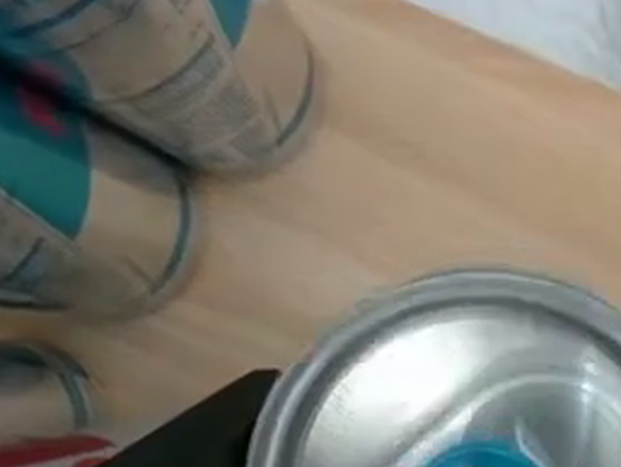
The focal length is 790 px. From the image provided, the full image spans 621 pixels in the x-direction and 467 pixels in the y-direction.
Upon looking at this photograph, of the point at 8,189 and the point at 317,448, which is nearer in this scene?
the point at 317,448

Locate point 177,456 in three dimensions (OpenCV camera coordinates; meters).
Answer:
(-0.013, 0.022, 0.079)

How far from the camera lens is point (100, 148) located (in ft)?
0.60

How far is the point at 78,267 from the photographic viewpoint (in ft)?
0.61

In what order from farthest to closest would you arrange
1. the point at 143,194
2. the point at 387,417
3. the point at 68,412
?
the point at 68,412
the point at 143,194
the point at 387,417

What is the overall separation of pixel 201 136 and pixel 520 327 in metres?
0.13

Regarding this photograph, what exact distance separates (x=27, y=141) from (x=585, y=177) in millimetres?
142

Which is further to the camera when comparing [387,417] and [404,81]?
[404,81]

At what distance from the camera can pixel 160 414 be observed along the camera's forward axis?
23.5 cm

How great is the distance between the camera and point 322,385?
8.4 cm

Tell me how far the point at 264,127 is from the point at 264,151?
0.040 feet

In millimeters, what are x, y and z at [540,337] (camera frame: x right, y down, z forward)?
(25, 11, 82)

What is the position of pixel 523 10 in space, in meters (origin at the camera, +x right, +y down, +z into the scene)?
(0.103, -0.107, 0.372)

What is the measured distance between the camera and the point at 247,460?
87 mm

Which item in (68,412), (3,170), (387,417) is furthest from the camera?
(68,412)

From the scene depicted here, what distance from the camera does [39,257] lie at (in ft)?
0.56

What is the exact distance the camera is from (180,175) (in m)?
0.23

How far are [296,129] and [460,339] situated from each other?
0.487ft

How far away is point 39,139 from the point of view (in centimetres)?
16.0

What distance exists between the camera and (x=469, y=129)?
0.733ft

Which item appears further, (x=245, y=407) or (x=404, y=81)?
(x=404, y=81)

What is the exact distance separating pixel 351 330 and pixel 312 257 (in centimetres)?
14.5

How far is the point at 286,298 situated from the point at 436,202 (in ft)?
0.17
